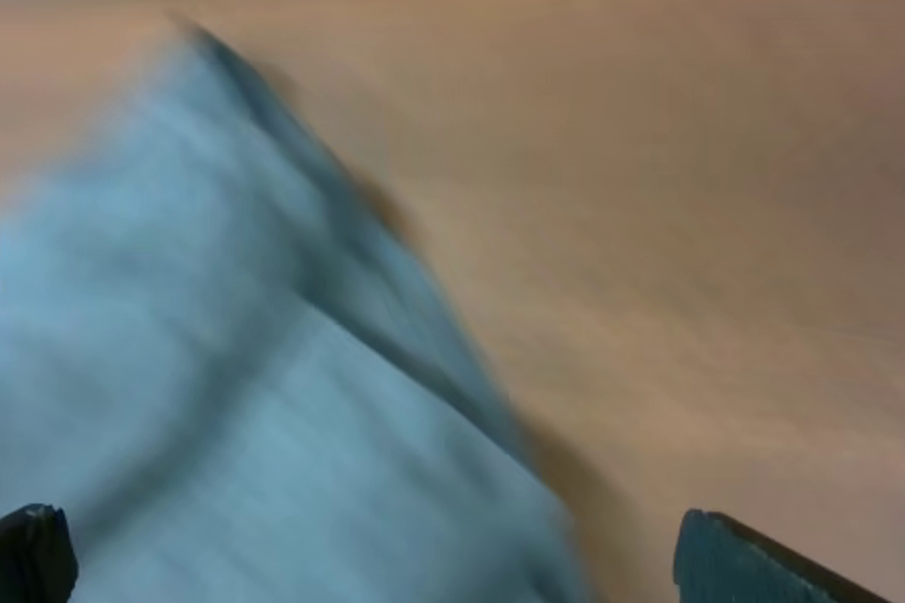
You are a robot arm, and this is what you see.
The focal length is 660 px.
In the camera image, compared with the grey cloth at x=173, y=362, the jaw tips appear lower.
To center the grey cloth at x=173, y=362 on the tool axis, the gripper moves 79 mm to the left and 58 mm down.
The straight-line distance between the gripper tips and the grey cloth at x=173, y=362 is 181 mm.
